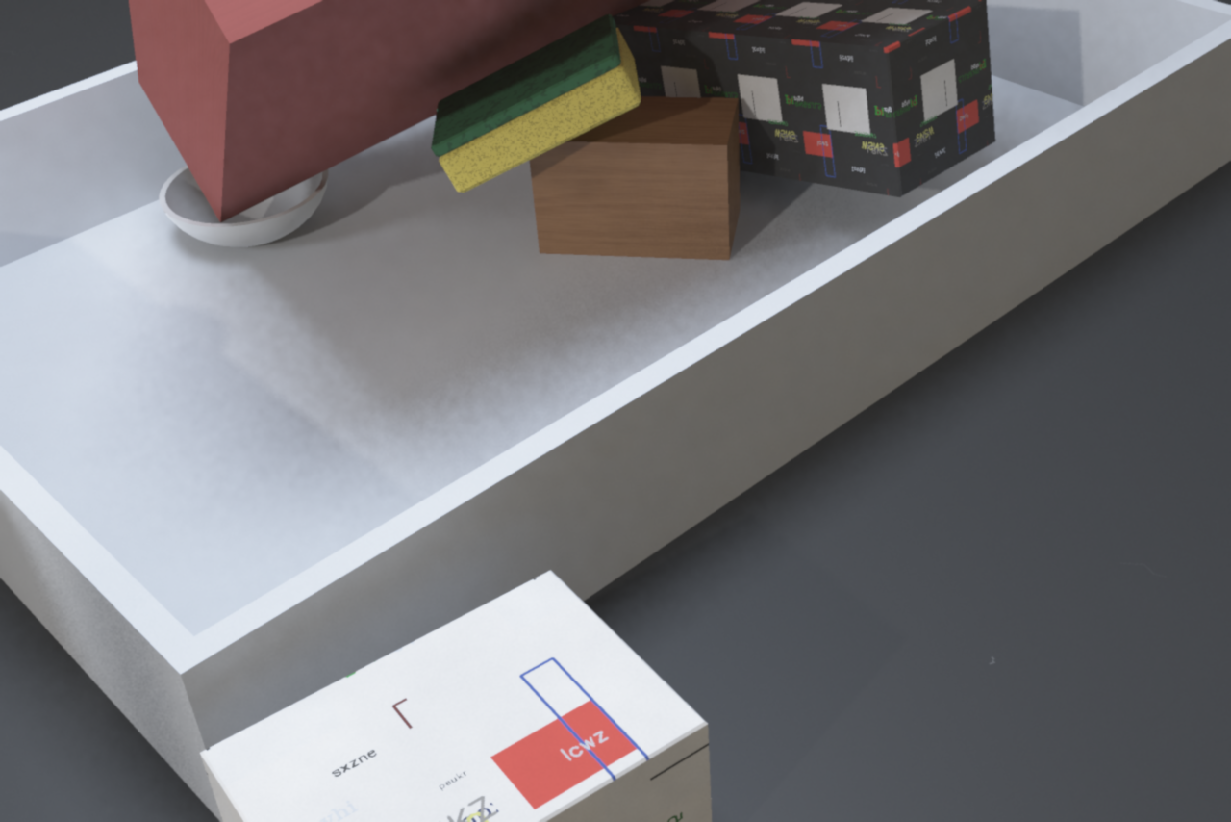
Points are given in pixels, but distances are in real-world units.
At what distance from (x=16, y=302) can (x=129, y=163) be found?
10.0 cm

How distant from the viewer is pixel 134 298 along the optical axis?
74.9 cm

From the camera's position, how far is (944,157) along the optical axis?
718mm

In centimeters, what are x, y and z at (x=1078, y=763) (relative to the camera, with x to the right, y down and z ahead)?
(14.8, 11.2, 49.5)

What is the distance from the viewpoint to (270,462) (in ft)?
2.101

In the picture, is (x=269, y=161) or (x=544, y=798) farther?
(x=269, y=161)

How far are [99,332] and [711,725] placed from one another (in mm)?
372

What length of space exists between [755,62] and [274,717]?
16.27 inches

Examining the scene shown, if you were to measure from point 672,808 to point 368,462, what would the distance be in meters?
0.241

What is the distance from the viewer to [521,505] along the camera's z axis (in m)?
0.521

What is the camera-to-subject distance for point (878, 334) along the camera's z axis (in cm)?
63.1

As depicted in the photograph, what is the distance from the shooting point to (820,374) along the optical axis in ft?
2.015

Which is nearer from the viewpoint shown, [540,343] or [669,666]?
[669,666]

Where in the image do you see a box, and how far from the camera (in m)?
[829,82], 0.703 m

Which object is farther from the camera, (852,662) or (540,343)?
(540,343)

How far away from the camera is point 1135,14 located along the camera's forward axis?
2.609ft

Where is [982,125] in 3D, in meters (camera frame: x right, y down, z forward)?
(0.173, -0.134, 0.733)

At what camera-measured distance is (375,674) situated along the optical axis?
46.0 centimetres
